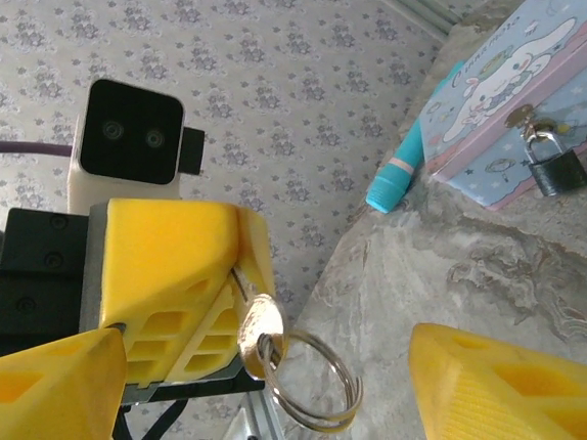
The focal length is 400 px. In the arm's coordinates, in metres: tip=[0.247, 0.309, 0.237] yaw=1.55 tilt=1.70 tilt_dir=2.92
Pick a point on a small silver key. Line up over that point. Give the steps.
Small silver key: pixel (264, 333)
Where the gripper would land: (267, 346)
Offset right in the image ≈ 0.007 m
Offset up in the image ≈ -0.011 m, ignoring height (the point only appears above the landing spot because of the viewpoint)
Image right, in the arm's axes = (cos(yaw), sin(yaw)) = (cos(1.55), sin(1.55)) = (0.021, 1.000)
Image up, in the arm's axes = (-sin(yaw), cos(yaw)) = (-1.000, 0.021)
Move = offset right × image right + offset up × image up = 0.007 × (0.021, 1.000) + (-0.011) × (-1.000, 0.021) = (0.011, 0.007) m
New position = tip + move = (0.247, 0.309) + (0.011, 0.007) = (0.258, 0.316) m
Length of the move = √(0.011² + 0.007²) = 0.013 m
Lined up already (within 0.02 m)? 0.013 < 0.02, so yes
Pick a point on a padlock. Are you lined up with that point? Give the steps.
Padlock: pixel (557, 168)
Where the gripper would land: (267, 346)
Offset right in the image ≈ 0.128 m
Offset up in the image ≈ 0.217 m
Image right, in the arm's axes = (cos(yaw), sin(yaw)) = (cos(1.55), sin(1.55)) = (0.021, 1.000)
Image up, in the arm's axes = (-sin(yaw), cos(yaw)) = (-1.000, 0.021)
Move = offset right × image right + offset up × image up = 0.128 × (0.021, 1.000) + 0.217 × (-1.000, 0.021) = (-0.214, 0.133) m
New position = tip + move = (0.247, 0.309) + (-0.214, 0.133) = (0.033, 0.442) m
Length of the move = √((-0.214)² + 0.133²) = 0.252 m
Lined up (within 0.02 m)? 0.252 ≥ 0.02, so no
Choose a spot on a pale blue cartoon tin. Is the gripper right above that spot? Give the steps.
Pale blue cartoon tin: pixel (502, 128)
Where the gripper would land: (267, 346)
Offset right in the image ≈ 0.135 m
Offset up in the image ≈ 0.239 m
Image right, in the arm's axes = (cos(yaw), sin(yaw)) = (cos(1.55), sin(1.55)) = (0.021, 1.000)
Image up, in the arm's axes = (-sin(yaw), cos(yaw)) = (-1.000, 0.021)
Move = offset right × image right + offset up × image up = 0.135 × (0.021, 1.000) + 0.239 × (-1.000, 0.021) = (-0.236, 0.140) m
New position = tip + move = (0.247, 0.309) + (-0.236, 0.140) = (0.011, 0.449) m
Length of the move = √((-0.236)² + 0.140²) = 0.274 m
Lined up (within 0.02 m)? 0.274 ≥ 0.02, so no
